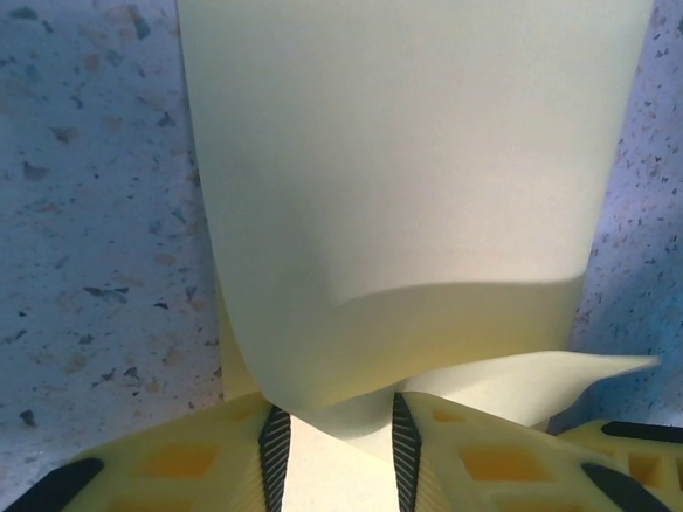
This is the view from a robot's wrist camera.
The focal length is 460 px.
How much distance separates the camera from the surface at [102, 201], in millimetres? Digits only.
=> 72
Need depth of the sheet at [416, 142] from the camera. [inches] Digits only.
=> 3.7
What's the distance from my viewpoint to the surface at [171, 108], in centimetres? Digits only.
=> 7.2
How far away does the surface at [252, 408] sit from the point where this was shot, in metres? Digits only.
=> 0.080
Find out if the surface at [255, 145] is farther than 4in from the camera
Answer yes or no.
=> No
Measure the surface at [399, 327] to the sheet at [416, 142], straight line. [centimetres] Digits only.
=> 4.2
